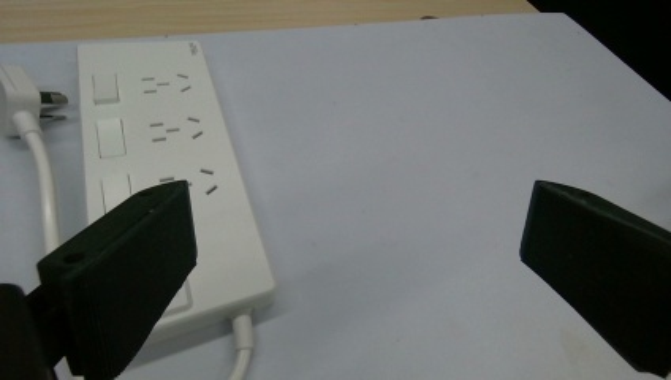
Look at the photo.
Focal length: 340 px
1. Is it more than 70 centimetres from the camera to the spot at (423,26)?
No
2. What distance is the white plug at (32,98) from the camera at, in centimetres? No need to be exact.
Approximately 21 centimetres.
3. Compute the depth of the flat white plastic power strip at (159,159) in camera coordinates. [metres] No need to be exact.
I'd say 0.21 metres.
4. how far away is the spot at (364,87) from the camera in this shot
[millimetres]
It's 329 millimetres away.
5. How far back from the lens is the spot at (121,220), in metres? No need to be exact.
Somewhere near 0.07 metres.
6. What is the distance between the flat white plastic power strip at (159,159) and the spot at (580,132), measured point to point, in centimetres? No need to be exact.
Around 41 centimetres.
